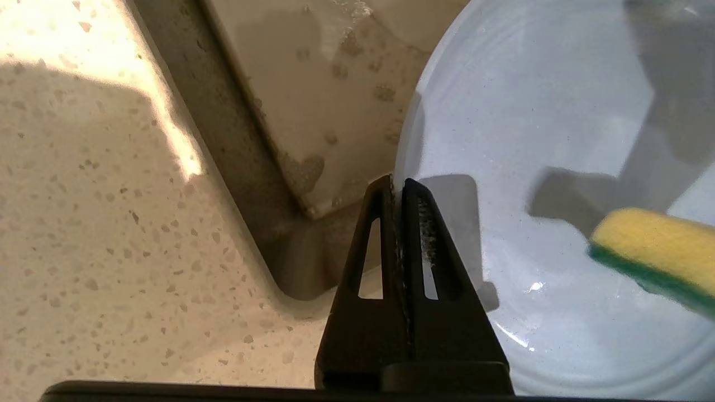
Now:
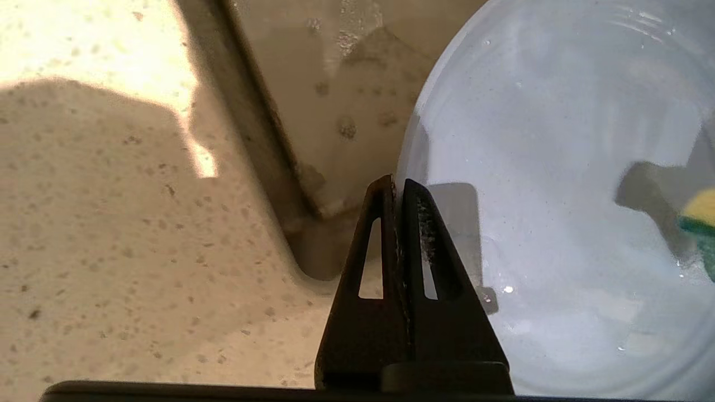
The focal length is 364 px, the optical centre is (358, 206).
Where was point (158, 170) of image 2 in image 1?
[119, 194]
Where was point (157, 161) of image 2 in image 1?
[117, 184]
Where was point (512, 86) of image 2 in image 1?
[501, 90]
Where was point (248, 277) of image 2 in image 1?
[223, 304]
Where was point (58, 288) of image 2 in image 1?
[18, 326]
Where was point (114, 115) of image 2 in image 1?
[66, 137]
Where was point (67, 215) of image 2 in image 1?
[23, 248]
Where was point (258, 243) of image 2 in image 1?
[232, 267]
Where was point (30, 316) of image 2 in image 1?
out of view
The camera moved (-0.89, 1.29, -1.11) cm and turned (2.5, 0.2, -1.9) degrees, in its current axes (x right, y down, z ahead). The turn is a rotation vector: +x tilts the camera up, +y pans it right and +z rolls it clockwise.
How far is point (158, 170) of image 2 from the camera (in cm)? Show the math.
Same point in image 1: (119, 194)
Lens distortion: small
Without the rotation = (119, 194) rotated by (-2.5, -0.2, 1.9) degrees = (118, 202)
Parallax in x = 118 - 158 = -40 px
Pixels from centre = 118 - 358 = -240 px
Depth = (focal length * move right - pixels from centre * move ahead) / parallax = (364 * (-0.89) - (-240) * (-1.11)) / (-40) = (-323.96 - 266.4) / (-40) = -590.36 / (-40) = 14.8 cm
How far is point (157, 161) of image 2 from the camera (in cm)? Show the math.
Same point in image 1: (117, 184)
Lens distortion: small
Without the rotation = (117, 184) rotated by (-2.5, -0.2, 1.9) degrees = (116, 192)
Parallax in x = 116 - 157 = -41 px
Pixels from centre = 116 - 358 = -242 px
Depth = (focal length * move right - pixels from centre * move ahead) / parallax = (364 * (-0.89) - (-242) * (-1.11)) / (-41) = (-323.96 - 268.62) / (-41) = -592.58 / (-41) = 14.5 cm
